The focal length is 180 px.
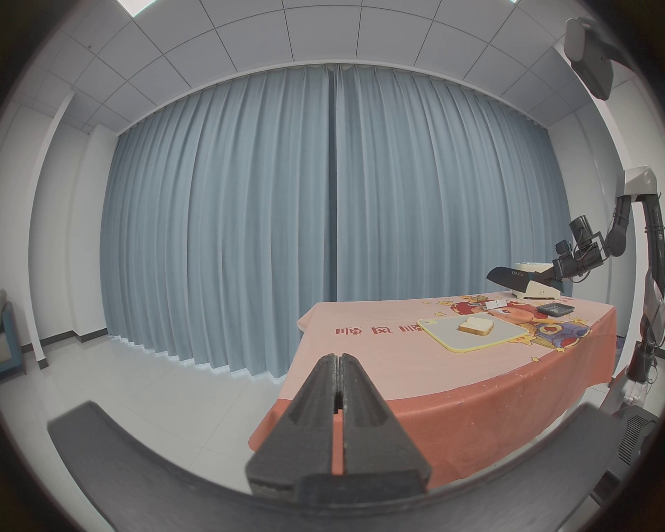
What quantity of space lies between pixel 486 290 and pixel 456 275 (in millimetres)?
345

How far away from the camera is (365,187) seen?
1.182 m

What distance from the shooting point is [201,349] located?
4.086ft

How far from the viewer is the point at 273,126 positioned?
1.178 metres

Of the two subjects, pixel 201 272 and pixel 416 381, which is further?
pixel 201 272

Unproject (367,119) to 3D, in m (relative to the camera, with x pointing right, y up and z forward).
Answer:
(0.285, 1.161, 1.185)

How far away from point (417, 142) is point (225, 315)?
2013mm

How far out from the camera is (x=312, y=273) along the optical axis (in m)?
1.208

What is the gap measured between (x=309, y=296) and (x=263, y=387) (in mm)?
770

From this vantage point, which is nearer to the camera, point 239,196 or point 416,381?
point 416,381

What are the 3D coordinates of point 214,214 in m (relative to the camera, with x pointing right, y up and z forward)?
(-0.896, 0.383, 1.211)

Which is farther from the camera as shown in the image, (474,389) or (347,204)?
(347,204)

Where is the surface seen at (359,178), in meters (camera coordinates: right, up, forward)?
(0.199, 0.612, 1.201)

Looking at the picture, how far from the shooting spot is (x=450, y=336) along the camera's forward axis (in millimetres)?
351

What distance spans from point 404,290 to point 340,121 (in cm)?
136.5

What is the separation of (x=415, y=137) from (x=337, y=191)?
2.694ft

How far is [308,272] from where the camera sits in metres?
1.213

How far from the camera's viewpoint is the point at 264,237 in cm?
122.2

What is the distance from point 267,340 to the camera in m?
1.256

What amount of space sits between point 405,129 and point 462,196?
0.716 meters

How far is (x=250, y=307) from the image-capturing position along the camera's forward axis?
1232 mm
